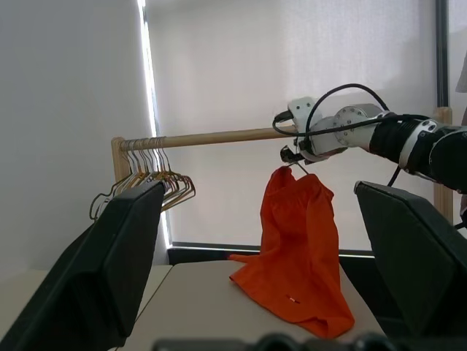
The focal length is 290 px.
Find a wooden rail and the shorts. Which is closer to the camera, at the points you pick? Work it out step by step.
Wooden rail: pixel (219, 137), depth ≈ 76.2 cm
Shorts: pixel (295, 253), depth ≈ 59.5 cm
Comparison: 59.5 < 76.2
Closer to the camera: shorts
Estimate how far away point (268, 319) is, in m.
0.48
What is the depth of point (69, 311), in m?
0.06
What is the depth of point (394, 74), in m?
1.07
